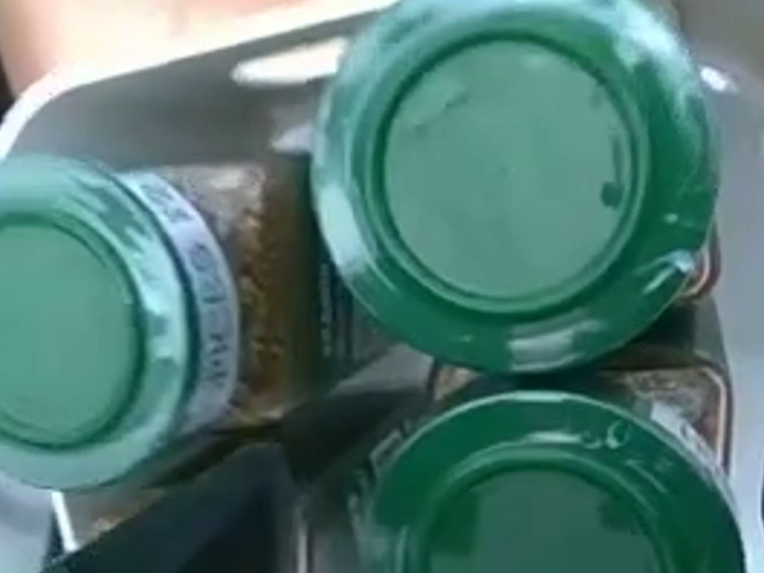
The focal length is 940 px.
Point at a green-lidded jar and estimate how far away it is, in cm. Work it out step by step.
Pixel: (117, 328)
Edge pixels: (69, 156), (177, 444)
Apparent size = √((177 - 69)² + (444 - 156)²) = 308 px
Real size ≈ 3.8 cm
Distance = focal length × real size / apparent size = 940 × 3.8 / 308 = 11.6 cm
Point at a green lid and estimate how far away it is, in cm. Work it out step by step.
Pixel: (516, 154)
Edge pixels: (313, 164), (716, 164)
Apparent size = 716 - 313 = 403 px
Real size ≈ 4.2 cm
Distance = focal length × real size / apparent size = 940 × 4.2 / 403 = 9.8 cm
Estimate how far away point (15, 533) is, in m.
0.23
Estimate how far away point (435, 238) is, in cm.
9.9
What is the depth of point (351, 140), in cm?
10.0
